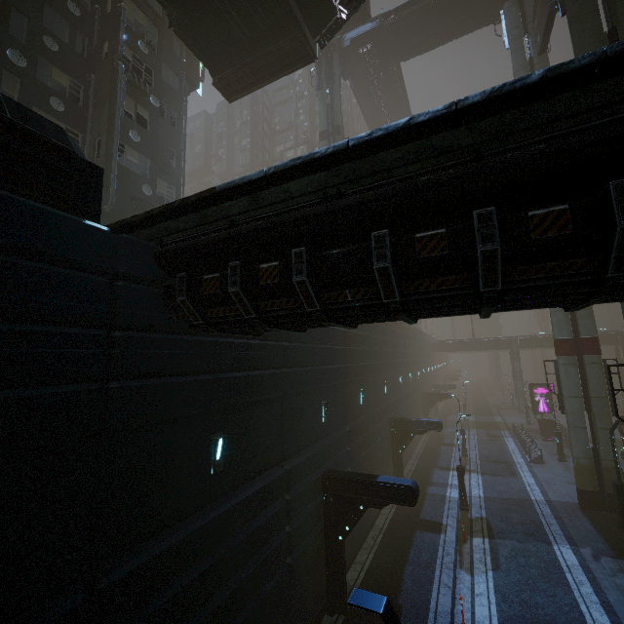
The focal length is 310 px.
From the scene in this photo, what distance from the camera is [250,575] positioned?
26.8 ft

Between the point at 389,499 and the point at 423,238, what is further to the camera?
the point at 389,499

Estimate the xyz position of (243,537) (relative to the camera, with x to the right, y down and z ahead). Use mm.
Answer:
(-1780, 5844, 8078)

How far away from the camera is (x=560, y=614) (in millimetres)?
11273

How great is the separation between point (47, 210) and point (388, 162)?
5.28 meters

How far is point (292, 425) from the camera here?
11.2 meters

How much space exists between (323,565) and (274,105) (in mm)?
68745

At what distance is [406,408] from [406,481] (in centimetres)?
1923

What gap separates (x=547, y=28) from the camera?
797 inches

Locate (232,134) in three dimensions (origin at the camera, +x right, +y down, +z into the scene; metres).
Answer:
(-16.04, -35.91, 62.97)

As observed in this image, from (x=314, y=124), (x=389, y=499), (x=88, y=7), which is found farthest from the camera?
(x=314, y=124)

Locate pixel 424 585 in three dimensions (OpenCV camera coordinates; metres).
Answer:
(4.68, 11.35, 12.95)

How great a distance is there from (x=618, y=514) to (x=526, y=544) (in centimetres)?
550

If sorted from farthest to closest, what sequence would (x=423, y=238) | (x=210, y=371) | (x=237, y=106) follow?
(x=237, y=106), (x=210, y=371), (x=423, y=238)

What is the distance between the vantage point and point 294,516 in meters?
10.4

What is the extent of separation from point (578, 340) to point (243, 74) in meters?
25.7

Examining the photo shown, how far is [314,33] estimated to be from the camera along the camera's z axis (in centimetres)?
1653

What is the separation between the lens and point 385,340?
80.9ft

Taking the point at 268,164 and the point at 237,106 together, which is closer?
the point at 268,164

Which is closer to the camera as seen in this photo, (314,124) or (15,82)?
(15,82)

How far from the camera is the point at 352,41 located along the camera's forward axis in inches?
1241

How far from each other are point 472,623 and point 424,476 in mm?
14242

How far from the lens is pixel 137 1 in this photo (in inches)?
734
